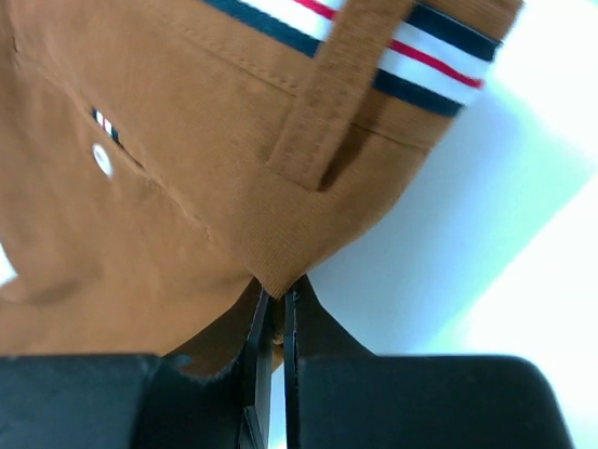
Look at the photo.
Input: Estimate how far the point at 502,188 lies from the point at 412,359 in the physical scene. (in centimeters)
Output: 16.1 cm
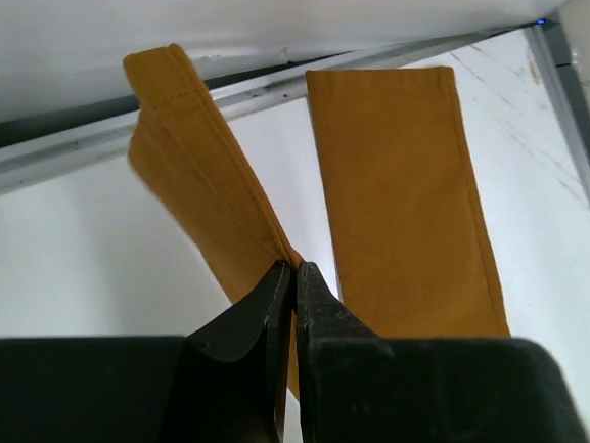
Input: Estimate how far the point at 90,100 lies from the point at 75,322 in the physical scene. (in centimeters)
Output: 17.9 cm
